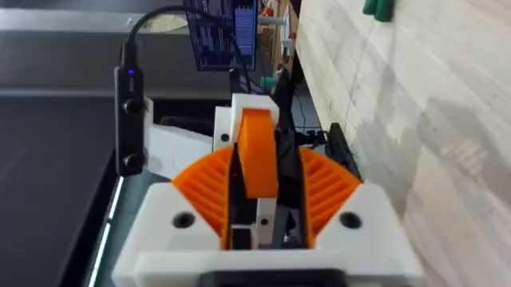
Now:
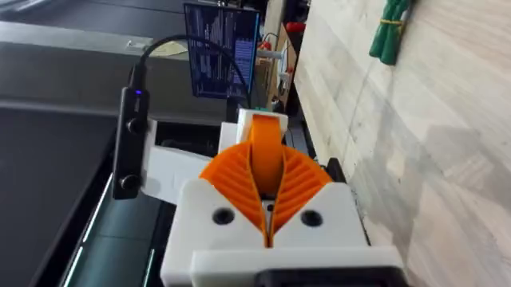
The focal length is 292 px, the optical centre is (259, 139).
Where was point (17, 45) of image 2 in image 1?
[20, 33]
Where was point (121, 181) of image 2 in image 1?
[125, 160]
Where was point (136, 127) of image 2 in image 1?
[132, 108]
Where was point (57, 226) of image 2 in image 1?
[83, 206]
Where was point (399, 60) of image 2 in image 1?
[395, 15]
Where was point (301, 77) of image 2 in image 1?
[301, 41]
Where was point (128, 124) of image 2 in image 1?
[124, 105]
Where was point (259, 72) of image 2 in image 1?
[263, 40]
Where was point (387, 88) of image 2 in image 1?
[385, 48]
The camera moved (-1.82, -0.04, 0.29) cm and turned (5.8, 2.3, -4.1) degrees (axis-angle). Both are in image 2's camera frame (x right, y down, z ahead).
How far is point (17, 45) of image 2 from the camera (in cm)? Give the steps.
Match in image 1: (20, 33)
Lens distortion: small
Corrected for the turn = (20, 33) rotated by (-5.8, -2.3, 4.1) degrees = (16, 45)
Disparity in x = 16 - 17 = -1 px, too small to triangulate
Depth by eye: about 272.1 cm
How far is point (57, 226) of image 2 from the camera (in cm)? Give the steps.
Match in image 1: (83, 206)
Lens distortion: small
Corrected for the turn = (83, 206) rotated by (-5.8, -2.3, 4.1) degrees = (56, 226)
Disparity in x = 56 - 57 = -1 px, too small to triangulate
Depth by eye: about 243.9 cm
